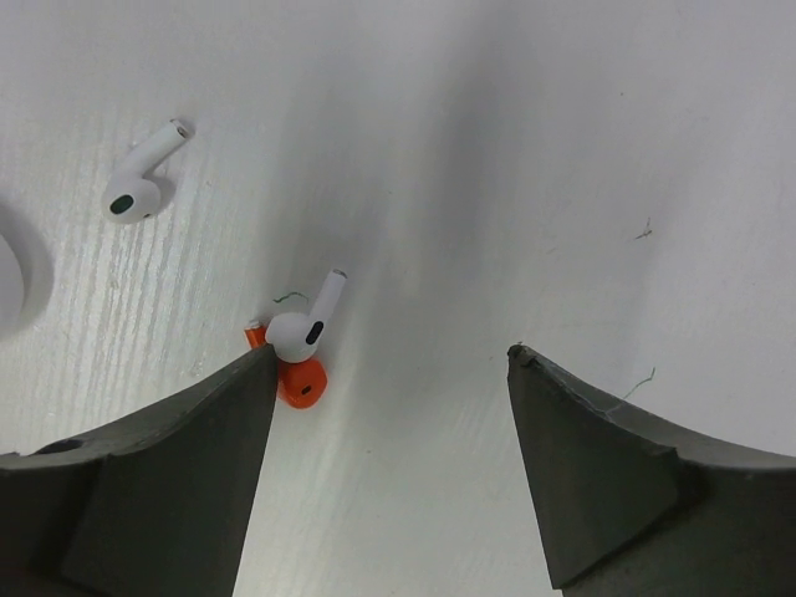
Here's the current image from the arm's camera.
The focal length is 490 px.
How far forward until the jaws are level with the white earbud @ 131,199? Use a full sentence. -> For the fingertips to be even with the white earbud @ 131,199, the arm must advance 2.0 centimeters.
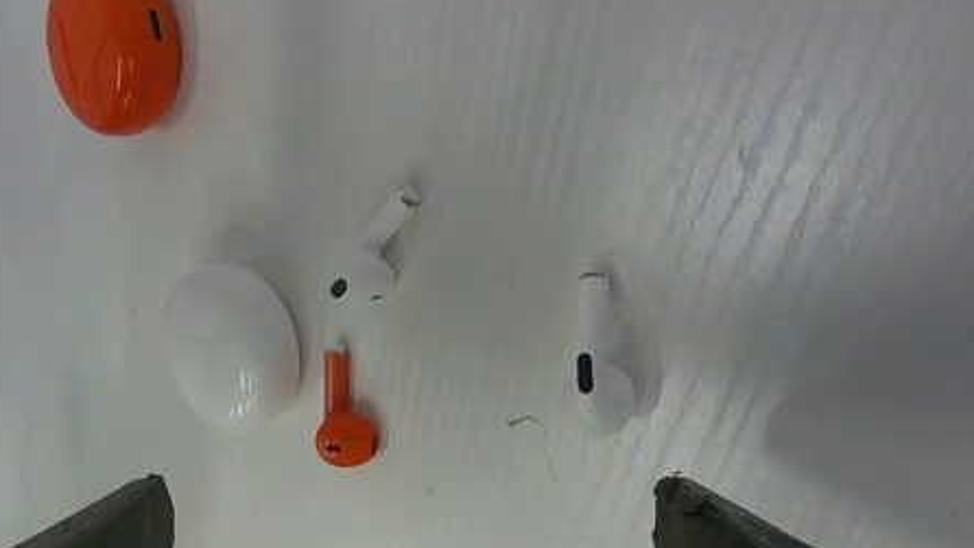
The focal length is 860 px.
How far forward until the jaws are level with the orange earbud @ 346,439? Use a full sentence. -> For the fingertips to be even with the orange earbud @ 346,439, the arm must advance 5.2 centimeters.
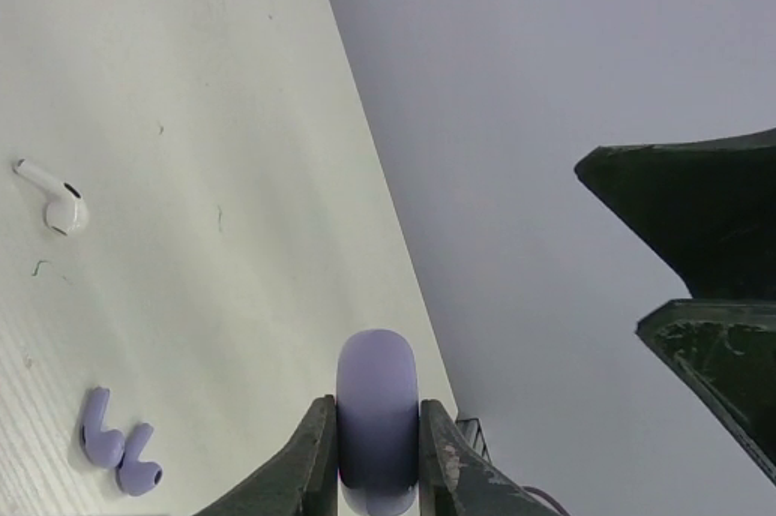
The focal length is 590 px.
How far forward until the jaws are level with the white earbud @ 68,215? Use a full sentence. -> For the fingertips to be even with the white earbud @ 68,215, the arm must advance 10.6 centimeters.
